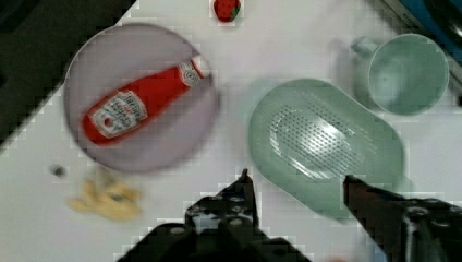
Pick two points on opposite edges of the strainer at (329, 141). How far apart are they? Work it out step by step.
Physical size ≈ 17.7 cm
Edges: (292, 195), (356, 102)
Size in pixels = √((356 − 292)² + (195 − 102)²) = 113 px
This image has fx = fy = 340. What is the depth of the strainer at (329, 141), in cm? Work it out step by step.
Distance from the camera = focal length × physical size / size in pixels = 340 × 17.7 / 113 = 53.3 cm
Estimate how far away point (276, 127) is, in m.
0.550
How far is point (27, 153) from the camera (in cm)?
58.1
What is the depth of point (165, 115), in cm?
57.1
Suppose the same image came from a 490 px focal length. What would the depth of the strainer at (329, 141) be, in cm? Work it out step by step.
Distance from the camera = focal length × physical size / size in pixels = 490 × 17.7 / 113 = 76.8 cm
